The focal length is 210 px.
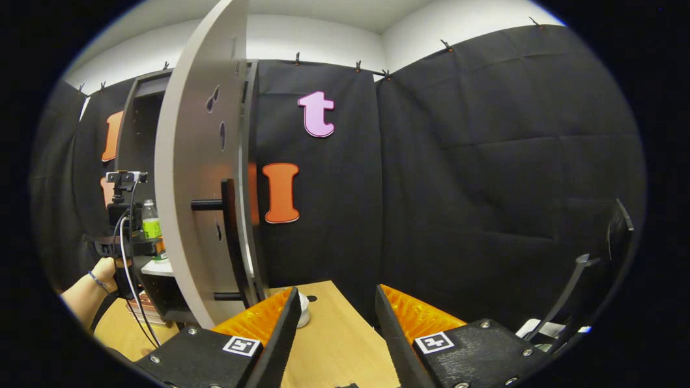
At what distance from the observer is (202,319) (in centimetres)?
10.6

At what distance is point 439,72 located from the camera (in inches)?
29.35

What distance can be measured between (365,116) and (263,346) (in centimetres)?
119.7

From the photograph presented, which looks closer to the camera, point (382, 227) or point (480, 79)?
point (480, 79)

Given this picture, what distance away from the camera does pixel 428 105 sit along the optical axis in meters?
0.847

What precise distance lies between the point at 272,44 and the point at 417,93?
1.038m

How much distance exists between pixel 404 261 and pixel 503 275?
0.545 m

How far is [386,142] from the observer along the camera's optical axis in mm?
1150

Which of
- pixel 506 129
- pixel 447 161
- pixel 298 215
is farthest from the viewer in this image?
pixel 298 215

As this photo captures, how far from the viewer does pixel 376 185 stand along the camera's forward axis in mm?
1130

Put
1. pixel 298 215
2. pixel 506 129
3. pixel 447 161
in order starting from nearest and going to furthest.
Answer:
pixel 506 129 → pixel 447 161 → pixel 298 215

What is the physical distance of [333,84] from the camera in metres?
1.037

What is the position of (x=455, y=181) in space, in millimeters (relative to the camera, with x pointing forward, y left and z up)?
(751, -443, 54)

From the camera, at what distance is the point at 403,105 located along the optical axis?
3.302ft

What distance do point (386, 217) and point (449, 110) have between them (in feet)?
2.353

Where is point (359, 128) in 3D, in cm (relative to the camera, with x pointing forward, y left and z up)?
(109.4, -8.5, 40.7)

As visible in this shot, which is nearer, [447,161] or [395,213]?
[447,161]

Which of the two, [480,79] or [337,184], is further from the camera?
[337,184]

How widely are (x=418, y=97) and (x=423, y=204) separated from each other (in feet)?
1.963

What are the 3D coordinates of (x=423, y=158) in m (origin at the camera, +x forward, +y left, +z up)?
(0.910, -0.364, 0.186)

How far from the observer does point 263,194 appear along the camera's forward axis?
93.4 cm

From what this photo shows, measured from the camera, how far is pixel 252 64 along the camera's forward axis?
40.6 cm

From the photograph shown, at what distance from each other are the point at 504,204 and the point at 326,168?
815mm
